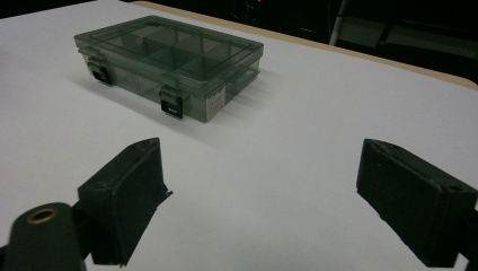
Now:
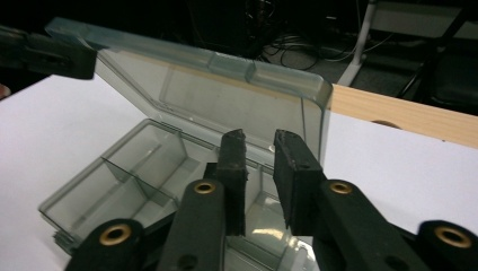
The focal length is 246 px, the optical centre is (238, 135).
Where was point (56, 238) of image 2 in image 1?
[89, 60]
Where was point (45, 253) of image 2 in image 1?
[74, 83]
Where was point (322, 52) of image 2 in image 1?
hidden
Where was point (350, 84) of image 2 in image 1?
hidden
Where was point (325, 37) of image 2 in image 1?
hidden
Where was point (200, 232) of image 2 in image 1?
on the gripper
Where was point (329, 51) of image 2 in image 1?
hidden
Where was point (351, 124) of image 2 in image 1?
[296, 47]
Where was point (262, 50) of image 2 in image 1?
hidden
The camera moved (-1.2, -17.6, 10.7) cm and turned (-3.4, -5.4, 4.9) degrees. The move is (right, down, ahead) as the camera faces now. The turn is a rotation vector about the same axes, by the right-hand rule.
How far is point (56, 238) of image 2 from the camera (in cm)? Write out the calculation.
In image 1: (89, 60)
Lens distortion: small
Corrected for the turn = (89, 60) rotated by (3.4, 5.4, -4.9) degrees = (111, 60)
Shift in y = 60 − 238 = -178 px
Pixels from centre = 60 − 135 = -75 px
Depth = (focal length × move down − pixels from centre × move ahead) / shift = (246 × (-17.6) − (-75) × 10.7) / (-178) = (-4329.6 − (-802.5)) / (-178) = -3527.1 / (-178) = 19.8 cm
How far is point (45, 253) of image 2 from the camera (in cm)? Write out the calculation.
In image 1: (74, 83)
Lens distortion: small
Corrected for the turn = (74, 83) rotated by (3.4, 5.4, -4.9) degrees = (100, 84)
Shift in y = 84 − 253 = -169 px
Pixels from centre = 84 − 135 = -51 px
Depth = (focal length × move down − pixels from centre × move ahead) / shift = (246 × (-17.6) − (-51) × 10.7) / (-169) = (-4329.6 − (-545.7)) / (-169) = -3783.9 / (-169) = 22.4 cm
